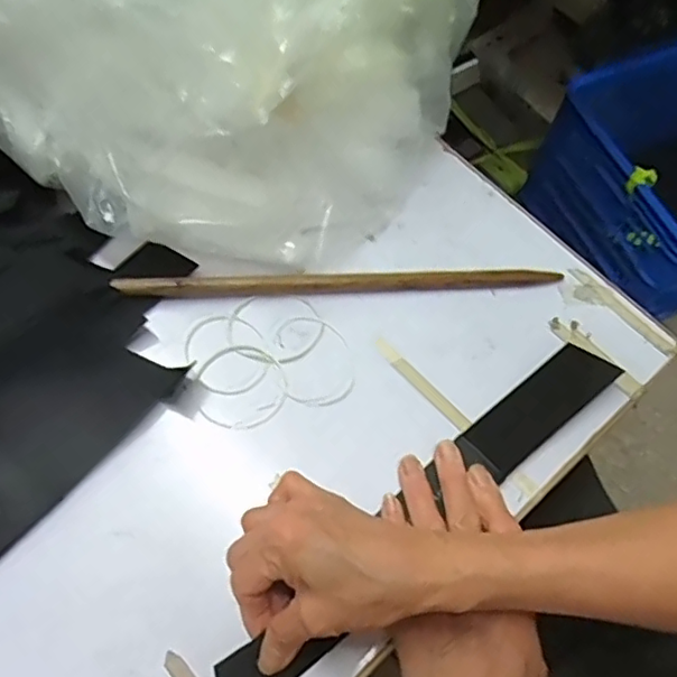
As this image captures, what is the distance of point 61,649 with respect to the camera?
35.9 centimetres

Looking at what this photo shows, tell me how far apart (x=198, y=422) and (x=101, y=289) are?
10.9 centimetres

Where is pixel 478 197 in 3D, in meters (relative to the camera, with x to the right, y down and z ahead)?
(0.109, -0.110, 0.503)

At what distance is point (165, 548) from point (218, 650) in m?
0.065

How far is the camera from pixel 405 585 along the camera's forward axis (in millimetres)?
312

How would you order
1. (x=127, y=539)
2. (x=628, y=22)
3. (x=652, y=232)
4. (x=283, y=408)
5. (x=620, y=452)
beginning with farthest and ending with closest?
(x=628, y=22), (x=620, y=452), (x=652, y=232), (x=283, y=408), (x=127, y=539)

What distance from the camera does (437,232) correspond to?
1.620 ft

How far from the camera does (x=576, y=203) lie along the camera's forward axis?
1.257m

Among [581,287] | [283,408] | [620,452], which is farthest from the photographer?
[620,452]

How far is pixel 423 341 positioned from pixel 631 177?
2.725 feet

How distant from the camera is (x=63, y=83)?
0.407 meters

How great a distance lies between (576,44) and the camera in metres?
1.584

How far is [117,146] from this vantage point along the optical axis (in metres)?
0.428

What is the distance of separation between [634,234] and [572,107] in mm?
265

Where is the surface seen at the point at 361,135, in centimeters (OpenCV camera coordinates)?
(1.7, -14.6, 46.5)

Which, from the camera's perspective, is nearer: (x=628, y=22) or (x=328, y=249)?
(x=328, y=249)

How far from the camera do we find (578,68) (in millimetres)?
1626

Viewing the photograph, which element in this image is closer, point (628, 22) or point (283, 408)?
point (283, 408)

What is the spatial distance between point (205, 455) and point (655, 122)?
1560mm

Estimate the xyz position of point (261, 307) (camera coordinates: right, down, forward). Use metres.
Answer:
(-0.054, -0.022, 0.454)

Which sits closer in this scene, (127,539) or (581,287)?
(127,539)

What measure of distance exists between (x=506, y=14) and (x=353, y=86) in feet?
4.700

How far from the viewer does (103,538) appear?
1.272 feet
